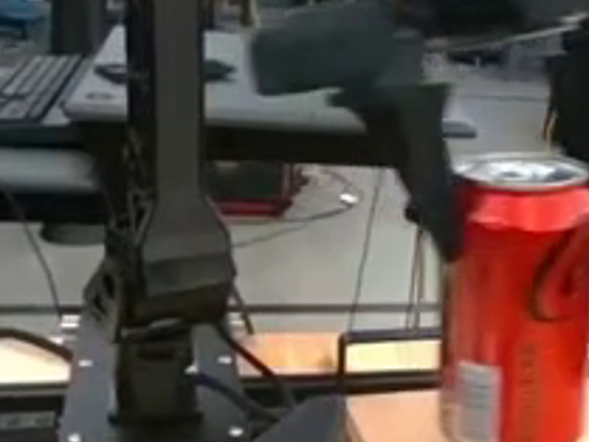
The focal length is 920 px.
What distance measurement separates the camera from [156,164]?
57.5cm

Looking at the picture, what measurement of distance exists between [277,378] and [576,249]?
0.397 meters

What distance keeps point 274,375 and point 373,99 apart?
418mm

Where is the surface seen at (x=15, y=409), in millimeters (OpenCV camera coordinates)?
(-196, 136, 676)

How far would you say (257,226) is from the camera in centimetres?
335.6

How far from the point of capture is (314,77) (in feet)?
1.056

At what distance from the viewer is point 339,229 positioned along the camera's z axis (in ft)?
11.083

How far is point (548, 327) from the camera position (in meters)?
0.361

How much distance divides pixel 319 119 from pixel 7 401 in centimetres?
49.5

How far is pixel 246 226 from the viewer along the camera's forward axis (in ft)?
10.995

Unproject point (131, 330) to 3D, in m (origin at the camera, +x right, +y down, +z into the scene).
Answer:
(-0.105, 0.073, 0.620)

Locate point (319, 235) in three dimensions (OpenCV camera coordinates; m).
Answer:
(0.102, 0.053, 3.311)

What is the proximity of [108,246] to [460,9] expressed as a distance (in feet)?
1.123

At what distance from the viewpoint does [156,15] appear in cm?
54.9

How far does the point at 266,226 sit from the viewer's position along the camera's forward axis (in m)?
3.359

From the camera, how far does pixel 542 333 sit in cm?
36.1

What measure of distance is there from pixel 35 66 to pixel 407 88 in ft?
3.984

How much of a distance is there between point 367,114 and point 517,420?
142 millimetres
